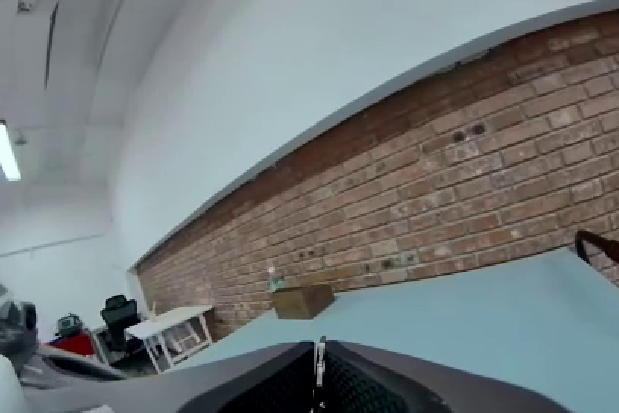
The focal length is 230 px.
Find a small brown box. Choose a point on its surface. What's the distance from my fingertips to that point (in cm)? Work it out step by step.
Where the fingertips would meet: pixel (303, 336), depth ~ 10.7 cm
Small brown box: pixel (304, 301), depth ~ 77.3 cm
Forward = object depth - fingertip depth = 77.3 - 10.7 = 66.6 cm
Right of the fingertips ~ -3.9 cm
Down from the fingertips ~ 19.7 cm
Total distance = sqrt(forward**2 + right**2 + down**2) = sqrt(66.6**2 + (-3.9)**2 + 19.7**2) = 69.6 cm
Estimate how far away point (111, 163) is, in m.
2.769
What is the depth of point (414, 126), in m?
0.709
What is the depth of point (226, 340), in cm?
81.3
